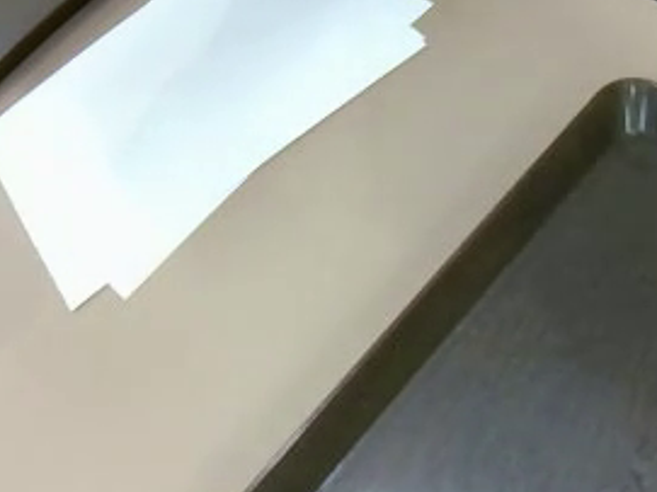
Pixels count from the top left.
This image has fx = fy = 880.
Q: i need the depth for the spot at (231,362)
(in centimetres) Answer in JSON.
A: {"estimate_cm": 51.0}
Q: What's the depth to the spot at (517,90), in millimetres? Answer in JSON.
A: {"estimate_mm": 553}
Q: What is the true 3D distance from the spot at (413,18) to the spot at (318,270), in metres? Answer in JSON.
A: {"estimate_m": 0.208}
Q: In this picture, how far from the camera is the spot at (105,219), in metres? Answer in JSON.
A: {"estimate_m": 0.595}
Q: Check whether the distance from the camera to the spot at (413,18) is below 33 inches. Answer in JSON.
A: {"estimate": true}
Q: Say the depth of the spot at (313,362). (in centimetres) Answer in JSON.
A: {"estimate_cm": 49.5}
